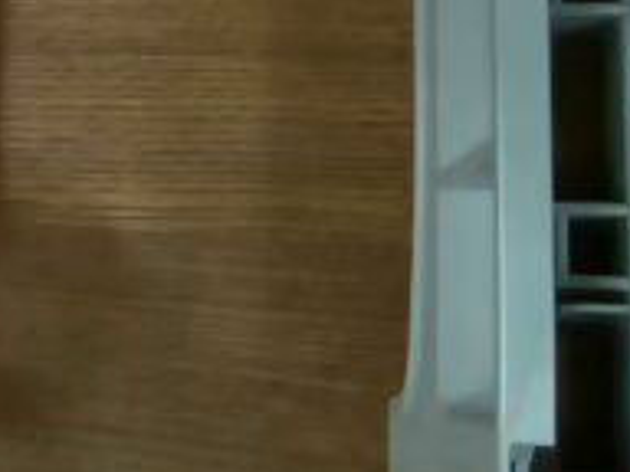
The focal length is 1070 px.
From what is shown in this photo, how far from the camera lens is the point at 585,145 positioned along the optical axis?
0.303 meters

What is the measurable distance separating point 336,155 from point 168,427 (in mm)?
89

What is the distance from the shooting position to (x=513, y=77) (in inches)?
8.22

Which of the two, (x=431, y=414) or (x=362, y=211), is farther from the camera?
(x=362, y=211)

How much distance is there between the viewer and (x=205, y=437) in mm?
298

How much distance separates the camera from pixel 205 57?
0.309m

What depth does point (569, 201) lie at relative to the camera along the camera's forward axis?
0.985ft

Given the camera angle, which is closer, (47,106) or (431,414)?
(431,414)

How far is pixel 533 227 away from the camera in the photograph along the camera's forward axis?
0.680ft

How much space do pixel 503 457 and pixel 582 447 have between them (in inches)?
3.94

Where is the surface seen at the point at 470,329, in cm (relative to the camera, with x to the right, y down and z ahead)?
(3.0, 1.9, 23.8)

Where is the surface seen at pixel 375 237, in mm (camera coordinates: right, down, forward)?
(15, 0, 306)

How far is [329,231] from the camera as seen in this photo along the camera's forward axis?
12.04 inches

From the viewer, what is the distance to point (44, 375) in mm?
298

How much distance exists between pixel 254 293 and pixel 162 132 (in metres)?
0.052

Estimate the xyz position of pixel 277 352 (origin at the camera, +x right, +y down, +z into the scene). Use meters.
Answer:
(-0.012, 0.032, 0.302)

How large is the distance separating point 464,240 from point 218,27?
0.107 meters

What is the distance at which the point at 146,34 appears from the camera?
0.309 m

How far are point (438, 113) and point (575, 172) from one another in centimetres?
6.1

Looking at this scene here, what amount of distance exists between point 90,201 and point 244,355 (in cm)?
6.1
